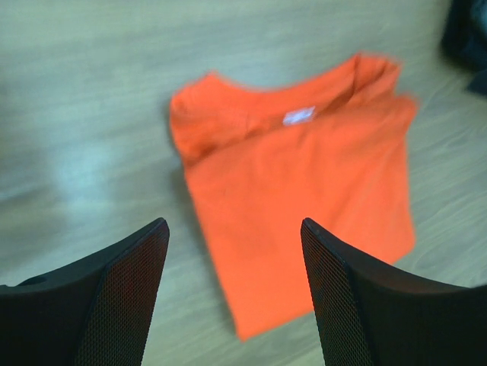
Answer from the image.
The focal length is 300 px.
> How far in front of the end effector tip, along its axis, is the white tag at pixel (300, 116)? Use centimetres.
16
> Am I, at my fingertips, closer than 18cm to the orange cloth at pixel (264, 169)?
Yes.
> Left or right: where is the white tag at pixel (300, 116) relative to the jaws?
right
